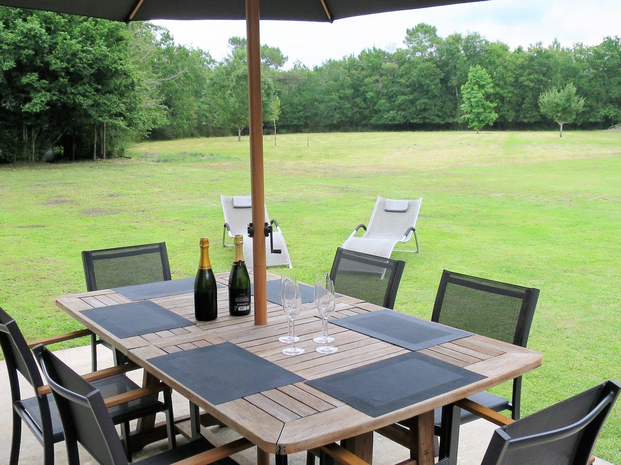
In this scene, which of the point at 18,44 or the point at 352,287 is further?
the point at 18,44

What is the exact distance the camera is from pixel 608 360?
453cm

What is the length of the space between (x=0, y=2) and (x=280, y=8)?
4.45ft

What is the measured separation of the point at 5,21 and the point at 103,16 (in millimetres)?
17549

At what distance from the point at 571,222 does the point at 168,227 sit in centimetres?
722

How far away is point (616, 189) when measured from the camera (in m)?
14.7

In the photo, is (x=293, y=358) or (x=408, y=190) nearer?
(x=293, y=358)

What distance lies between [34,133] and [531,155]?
17.5 metres

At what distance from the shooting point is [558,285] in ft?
21.7

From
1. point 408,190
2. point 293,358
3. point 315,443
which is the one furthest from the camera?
point 408,190

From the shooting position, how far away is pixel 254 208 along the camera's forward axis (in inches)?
85.9

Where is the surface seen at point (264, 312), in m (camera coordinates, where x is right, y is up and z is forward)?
(-0.18, -0.31, 2.26)

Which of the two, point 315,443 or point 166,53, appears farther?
point 166,53

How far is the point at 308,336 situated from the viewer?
7.15 feet

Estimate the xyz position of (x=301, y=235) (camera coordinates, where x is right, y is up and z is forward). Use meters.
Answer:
(-0.15, -0.04, 9.20)

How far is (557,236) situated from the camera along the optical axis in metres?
9.38

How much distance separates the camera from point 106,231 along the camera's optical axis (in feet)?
31.4

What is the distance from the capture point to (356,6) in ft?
9.54

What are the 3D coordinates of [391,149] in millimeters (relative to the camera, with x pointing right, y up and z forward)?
(3285, 3423, 23799)

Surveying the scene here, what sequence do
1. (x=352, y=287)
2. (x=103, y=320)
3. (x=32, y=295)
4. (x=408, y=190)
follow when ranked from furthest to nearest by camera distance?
(x=408, y=190), (x=32, y=295), (x=352, y=287), (x=103, y=320)

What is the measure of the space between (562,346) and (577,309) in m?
1.22

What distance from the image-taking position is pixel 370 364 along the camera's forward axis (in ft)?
6.32

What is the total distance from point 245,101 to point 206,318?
2364 cm
